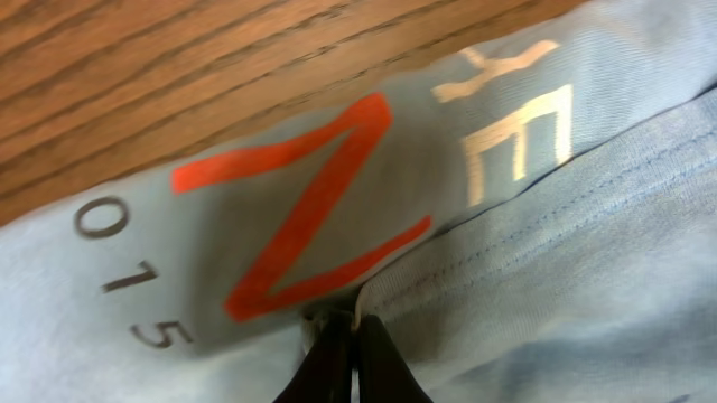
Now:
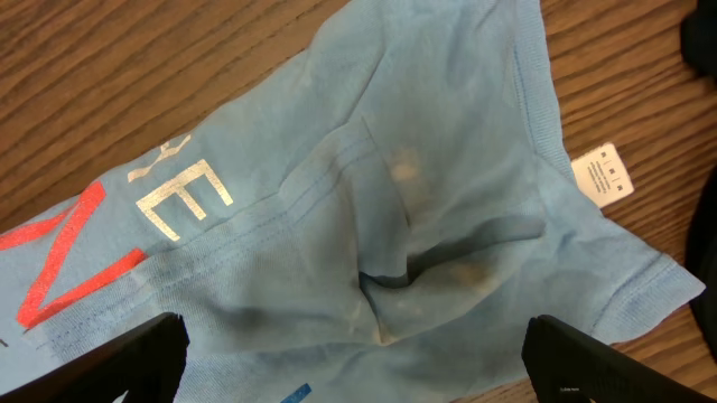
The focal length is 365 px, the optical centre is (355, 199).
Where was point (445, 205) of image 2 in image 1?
out of view
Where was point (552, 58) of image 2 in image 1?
out of view
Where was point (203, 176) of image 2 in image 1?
[552, 112]
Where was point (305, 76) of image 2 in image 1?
out of view
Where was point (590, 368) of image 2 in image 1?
on the gripper
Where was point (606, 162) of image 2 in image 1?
out of view
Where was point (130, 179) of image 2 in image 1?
[444, 98]
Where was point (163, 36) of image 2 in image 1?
out of view
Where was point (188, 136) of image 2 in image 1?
[546, 42]
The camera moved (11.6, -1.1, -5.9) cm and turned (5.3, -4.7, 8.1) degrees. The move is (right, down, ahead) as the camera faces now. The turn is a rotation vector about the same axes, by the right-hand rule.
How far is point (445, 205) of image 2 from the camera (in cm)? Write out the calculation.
Match in image 1: out of view, so can't triangulate
Depth ≈ 16.1 cm
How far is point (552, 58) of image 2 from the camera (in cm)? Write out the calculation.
Match in image 1: out of view, so can't triangulate
Depth ≈ 16.5 cm
